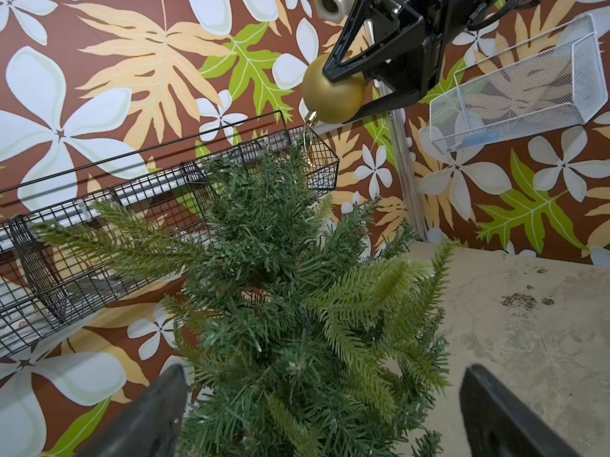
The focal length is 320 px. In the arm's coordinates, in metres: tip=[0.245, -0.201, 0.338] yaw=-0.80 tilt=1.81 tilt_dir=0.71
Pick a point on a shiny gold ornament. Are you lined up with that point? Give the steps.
Shiny gold ornament: at (335, 99)
Going straight down, the gripper lands: below the picture
Error right in the picture ~ 0.033 m
Error up in the picture ~ 0.196 m
Picture right, in the arm's axes = (cos(yaw), sin(yaw)) = (cos(-0.80), sin(-0.80)) = (0.697, -0.717)
Picture up, in the arm's axes = (-sin(yaw), cos(yaw)) = (0.717, 0.697)
Move = error right * picture right + error up * picture up = 0.033 * (0.697, -0.717) + 0.196 * (0.717, 0.697) = (0.164, 0.113) m
New position = tip + move = (0.245, -0.201) + (0.164, 0.113) = (0.409, -0.088) m
Length of the move = sqrt(0.164**2 + 0.113**2) = 0.199 m
Lined up (within 0.02 m)? 0.199 >= 0.02, so no
